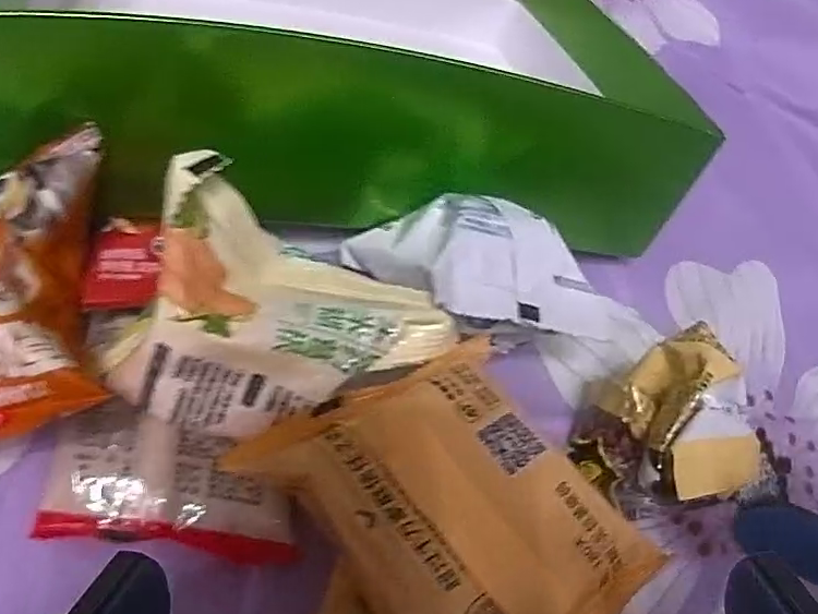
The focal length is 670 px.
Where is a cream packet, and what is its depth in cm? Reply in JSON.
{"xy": [260, 315], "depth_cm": 15.2}
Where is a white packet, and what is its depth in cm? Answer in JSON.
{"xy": [489, 261], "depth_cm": 19.2}
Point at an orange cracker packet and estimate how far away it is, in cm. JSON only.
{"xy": [467, 544], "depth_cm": 13.7}
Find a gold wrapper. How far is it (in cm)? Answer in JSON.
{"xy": [674, 424], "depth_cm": 19.0}
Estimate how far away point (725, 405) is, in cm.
19.6
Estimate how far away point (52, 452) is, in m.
0.155
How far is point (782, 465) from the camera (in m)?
0.264
